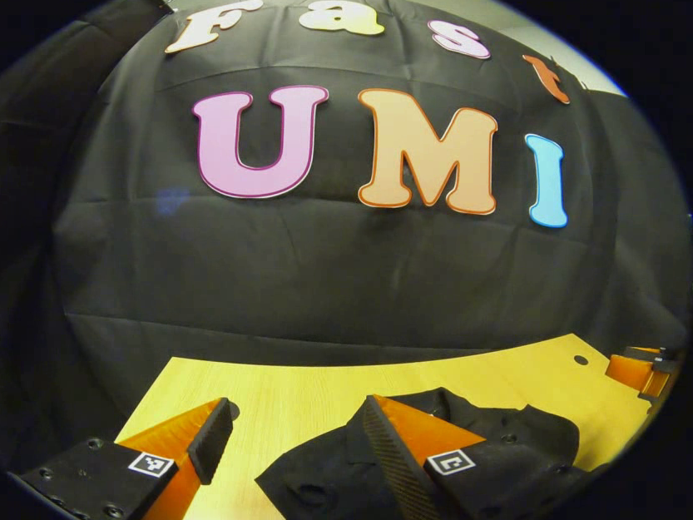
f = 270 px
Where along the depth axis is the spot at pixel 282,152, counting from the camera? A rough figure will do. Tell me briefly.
The spot at pixel 282,152 sits about 0.44 metres away.
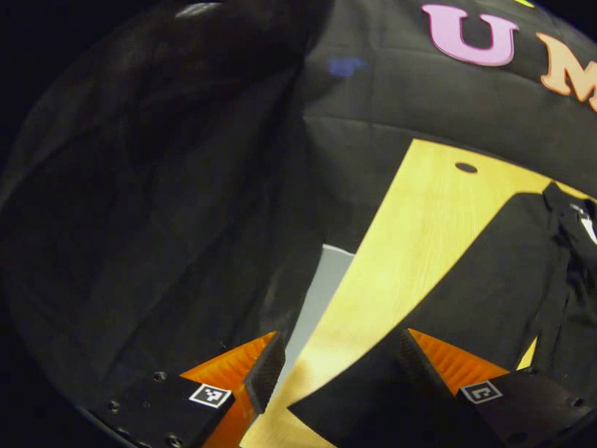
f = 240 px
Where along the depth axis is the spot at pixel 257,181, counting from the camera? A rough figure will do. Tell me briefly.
The spot at pixel 257,181 sits about 0.57 metres away.
